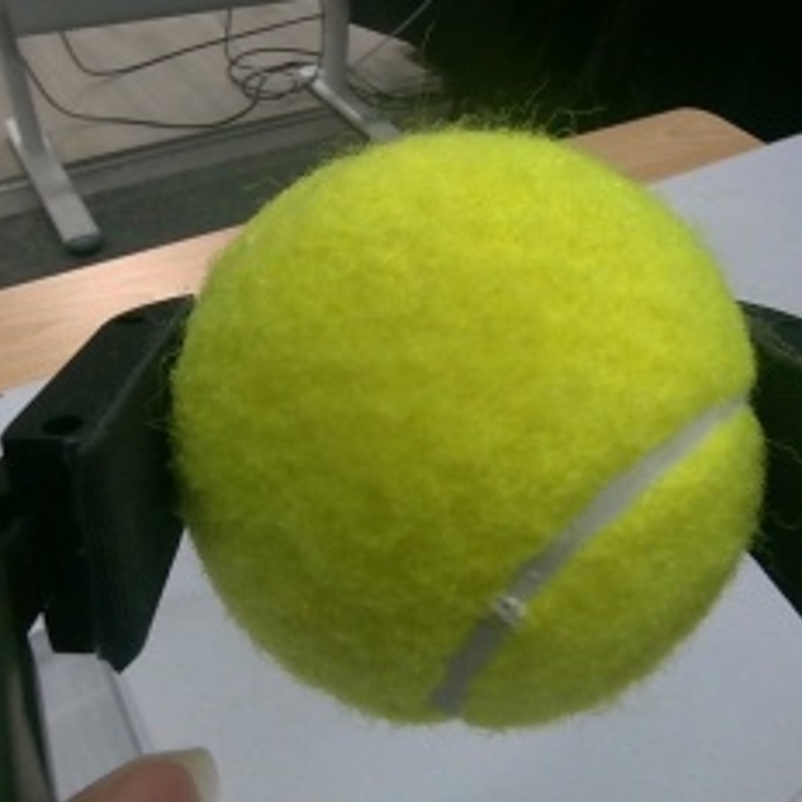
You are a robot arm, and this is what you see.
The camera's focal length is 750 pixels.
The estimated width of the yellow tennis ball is 67 millimeters.
